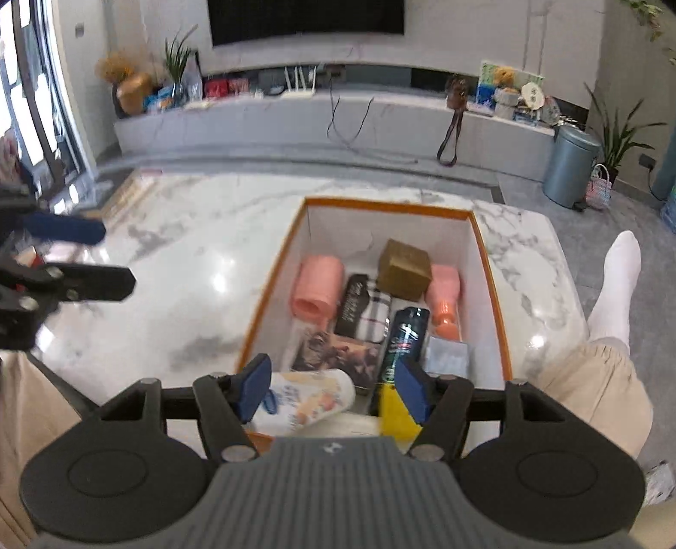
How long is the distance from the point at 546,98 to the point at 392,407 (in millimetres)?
1984

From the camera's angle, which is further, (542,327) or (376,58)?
(376,58)

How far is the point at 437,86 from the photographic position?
163.3cm

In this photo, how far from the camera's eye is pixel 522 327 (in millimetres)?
389

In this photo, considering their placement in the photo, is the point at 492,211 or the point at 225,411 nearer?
the point at 225,411

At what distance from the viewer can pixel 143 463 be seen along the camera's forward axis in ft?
0.149

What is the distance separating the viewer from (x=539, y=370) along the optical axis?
0.340m

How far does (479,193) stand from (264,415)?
1.500 m

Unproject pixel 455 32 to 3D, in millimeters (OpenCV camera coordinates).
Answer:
(654, -1353, 1325)

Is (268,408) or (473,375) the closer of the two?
(268,408)

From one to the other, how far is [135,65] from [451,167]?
98.02 inches

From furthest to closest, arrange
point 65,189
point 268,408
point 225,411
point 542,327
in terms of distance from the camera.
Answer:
point 65,189 → point 542,327 → point 268,408 → point 225,411

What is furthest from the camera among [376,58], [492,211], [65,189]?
[65,189]

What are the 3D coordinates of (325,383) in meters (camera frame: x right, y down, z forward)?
(-0.012, 0.099, 0.283)

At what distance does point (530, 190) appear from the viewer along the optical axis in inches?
58.33

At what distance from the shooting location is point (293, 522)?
0.037 meters

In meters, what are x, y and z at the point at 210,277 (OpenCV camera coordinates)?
(-0.198, 0.003, 0.476)

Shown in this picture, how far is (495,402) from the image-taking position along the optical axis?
80 millimetres

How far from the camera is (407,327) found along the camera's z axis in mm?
358

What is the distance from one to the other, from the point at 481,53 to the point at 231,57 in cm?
157.3

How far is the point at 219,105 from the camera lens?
1.747 m

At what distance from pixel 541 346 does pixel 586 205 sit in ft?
5.149

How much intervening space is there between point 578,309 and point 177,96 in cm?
247.7
